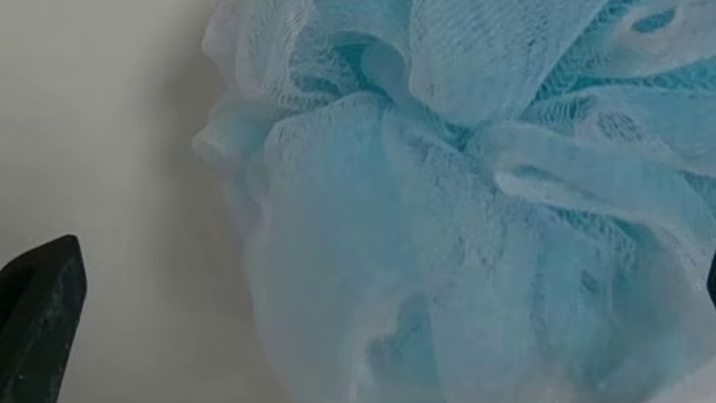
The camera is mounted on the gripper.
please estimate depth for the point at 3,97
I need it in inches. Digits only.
10.5
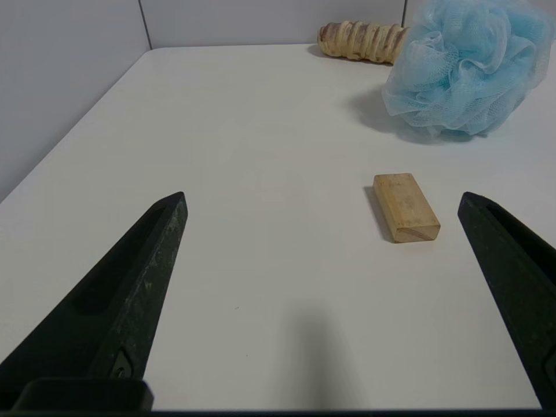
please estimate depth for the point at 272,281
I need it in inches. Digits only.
9.3
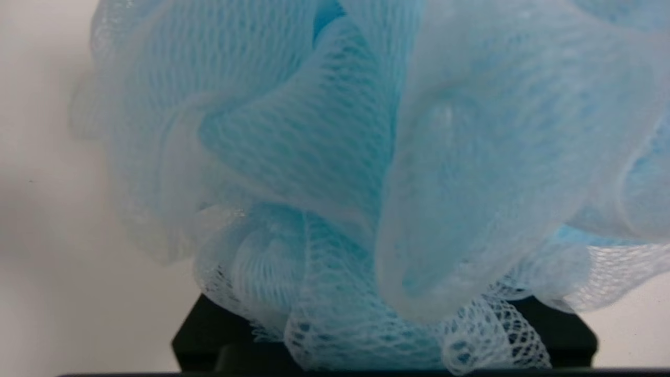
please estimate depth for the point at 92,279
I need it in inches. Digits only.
6.6
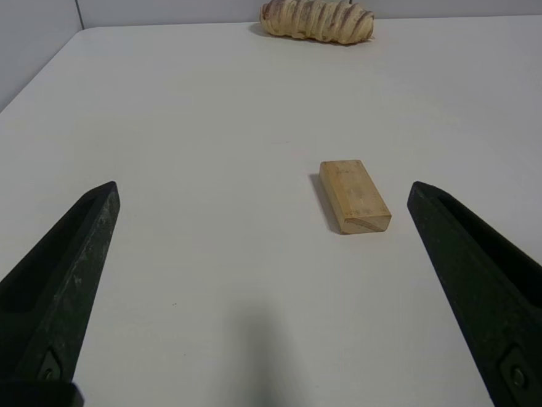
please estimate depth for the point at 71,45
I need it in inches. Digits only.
19.1
